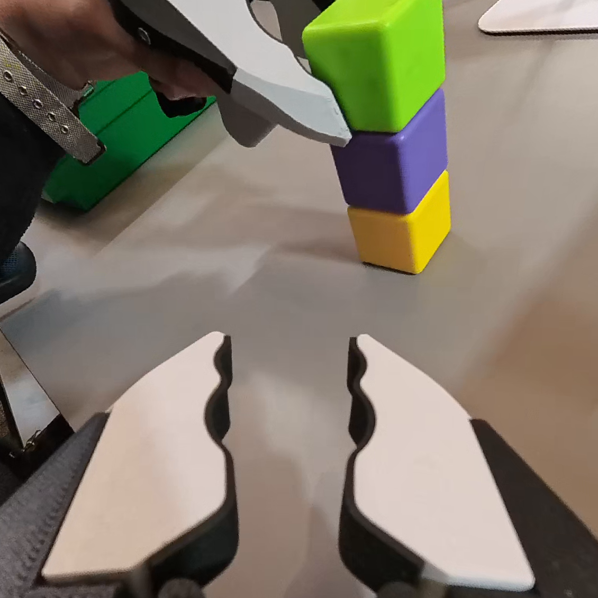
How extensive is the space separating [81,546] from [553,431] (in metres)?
0.178

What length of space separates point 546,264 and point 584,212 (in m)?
0.043

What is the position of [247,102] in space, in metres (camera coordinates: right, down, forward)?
(-0.023, -0.083, 0.199)

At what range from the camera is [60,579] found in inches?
2.20

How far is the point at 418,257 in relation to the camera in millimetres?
244

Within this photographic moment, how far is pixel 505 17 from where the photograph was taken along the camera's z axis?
424 mm

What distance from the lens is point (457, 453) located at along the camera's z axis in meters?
0.082

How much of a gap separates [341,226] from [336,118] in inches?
4.37

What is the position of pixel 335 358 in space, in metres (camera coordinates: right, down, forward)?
(0.020, 0.034, 0.231)

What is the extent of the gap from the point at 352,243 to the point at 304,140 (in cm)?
15.9

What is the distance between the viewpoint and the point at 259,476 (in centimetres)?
19.7

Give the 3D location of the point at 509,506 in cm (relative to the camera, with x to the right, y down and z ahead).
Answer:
(3.7, 3.6, 7.0)

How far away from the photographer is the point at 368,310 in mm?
247

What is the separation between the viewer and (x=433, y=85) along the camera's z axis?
0.205m

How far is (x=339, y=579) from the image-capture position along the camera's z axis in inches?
6.12

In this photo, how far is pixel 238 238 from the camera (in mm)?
338
